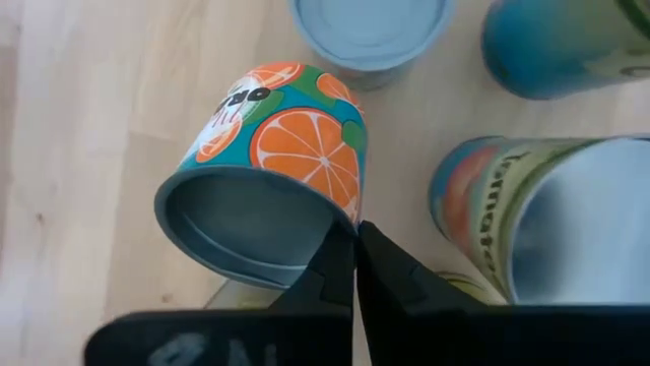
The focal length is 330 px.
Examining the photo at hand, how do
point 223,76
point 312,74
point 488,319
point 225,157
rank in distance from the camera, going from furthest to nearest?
point 223,76, point 312,74, point 225,157, point 488,319

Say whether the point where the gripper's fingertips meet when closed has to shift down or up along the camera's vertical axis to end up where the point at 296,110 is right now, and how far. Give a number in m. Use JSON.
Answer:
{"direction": "up", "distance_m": 0.041}

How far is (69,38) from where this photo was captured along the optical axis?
0.236m

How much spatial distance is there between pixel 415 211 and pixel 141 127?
0.205m

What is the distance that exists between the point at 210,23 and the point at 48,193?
0.183m

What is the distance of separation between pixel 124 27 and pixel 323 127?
0.703 feet

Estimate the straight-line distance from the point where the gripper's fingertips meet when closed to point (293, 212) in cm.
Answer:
2.8

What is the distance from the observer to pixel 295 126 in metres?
0.096

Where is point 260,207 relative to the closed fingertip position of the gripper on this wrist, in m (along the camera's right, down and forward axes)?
(-0.035, -0.009, 0.015)

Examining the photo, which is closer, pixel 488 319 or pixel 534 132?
pixel 488 319

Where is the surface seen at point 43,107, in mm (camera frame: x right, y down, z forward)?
(-212, -57, 245)

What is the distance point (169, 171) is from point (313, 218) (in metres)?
0.164

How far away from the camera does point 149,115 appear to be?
238 mm

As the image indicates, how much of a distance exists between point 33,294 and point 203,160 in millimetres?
290

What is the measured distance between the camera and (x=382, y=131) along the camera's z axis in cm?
21.3

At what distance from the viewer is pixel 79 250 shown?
25.8 centimetres

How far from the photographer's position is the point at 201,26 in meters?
0.226

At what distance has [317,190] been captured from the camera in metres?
0.086

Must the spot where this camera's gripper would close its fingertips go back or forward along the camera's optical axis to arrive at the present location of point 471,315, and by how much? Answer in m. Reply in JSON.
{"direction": "back", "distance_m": 0.073}

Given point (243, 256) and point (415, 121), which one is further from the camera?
point (415, 121)

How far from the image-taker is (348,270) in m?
0.070

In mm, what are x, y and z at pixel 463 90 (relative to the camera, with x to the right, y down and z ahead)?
(87, -58, 205)

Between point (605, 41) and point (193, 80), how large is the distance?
0.225 metres

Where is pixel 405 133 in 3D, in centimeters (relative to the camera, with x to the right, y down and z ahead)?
(5.2, -3.2, 21.1)

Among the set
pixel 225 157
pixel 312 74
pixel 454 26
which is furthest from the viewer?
pixel 454 26

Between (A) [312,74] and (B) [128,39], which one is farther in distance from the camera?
(B) [128,39]

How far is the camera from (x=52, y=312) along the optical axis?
0.267 metres
